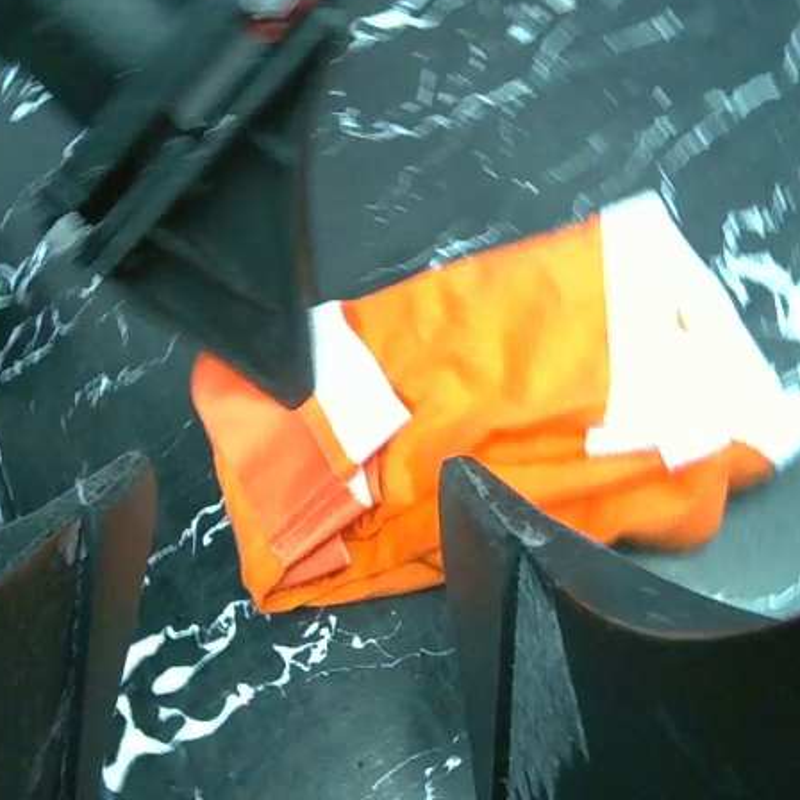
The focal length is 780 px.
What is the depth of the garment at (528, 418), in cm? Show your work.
Physical size ≈ 16.9 cm
Edge pixels: (231, 521), (752, 341)
Apparent size = √((752 - 231)² + (521 - 341)²) = 551 px
Depth = focal length × physical size / apparent size = 780 × 16.9 / 551 = 23.9 cm
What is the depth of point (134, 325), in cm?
32.9
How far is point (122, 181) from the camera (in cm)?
21.6
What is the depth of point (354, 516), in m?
0.23
